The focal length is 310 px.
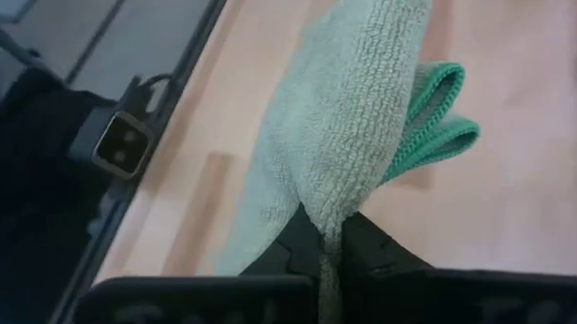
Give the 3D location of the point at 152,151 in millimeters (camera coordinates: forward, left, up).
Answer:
(271, 121, 10)

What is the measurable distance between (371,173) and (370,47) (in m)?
0.042

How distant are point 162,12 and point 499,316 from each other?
0.409 m

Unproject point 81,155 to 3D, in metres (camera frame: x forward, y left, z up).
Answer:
(0.223, 0.152, 0.004)

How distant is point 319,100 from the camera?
107mm

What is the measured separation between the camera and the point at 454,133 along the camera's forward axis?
4.60 inches

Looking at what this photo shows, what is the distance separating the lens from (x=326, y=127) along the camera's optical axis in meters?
0.100

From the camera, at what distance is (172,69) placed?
0.311m

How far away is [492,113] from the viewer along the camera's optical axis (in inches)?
8.71

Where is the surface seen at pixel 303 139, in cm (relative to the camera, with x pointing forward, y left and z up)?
(10.5, -0.5, 0.8)

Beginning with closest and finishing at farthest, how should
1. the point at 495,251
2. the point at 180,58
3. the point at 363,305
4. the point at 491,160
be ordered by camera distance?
the point at 363,305
the point at 495,251
the point at 491,160
the point at 180,58

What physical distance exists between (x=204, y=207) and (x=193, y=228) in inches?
0.72

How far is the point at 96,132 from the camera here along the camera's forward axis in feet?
0.741

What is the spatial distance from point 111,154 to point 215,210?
0.296 feet

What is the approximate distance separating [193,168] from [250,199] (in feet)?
0.441

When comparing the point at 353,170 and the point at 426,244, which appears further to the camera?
the point at 426,244

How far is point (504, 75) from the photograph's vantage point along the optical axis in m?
0.231

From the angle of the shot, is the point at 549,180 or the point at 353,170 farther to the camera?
the point at 549,180

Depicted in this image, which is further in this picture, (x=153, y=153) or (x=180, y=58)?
(x=180, y=58)

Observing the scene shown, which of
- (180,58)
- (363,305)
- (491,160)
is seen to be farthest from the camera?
(180,58)

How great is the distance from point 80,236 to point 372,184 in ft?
0.869

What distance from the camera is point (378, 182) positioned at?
0.094 meters

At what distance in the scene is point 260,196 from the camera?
0.132 meters
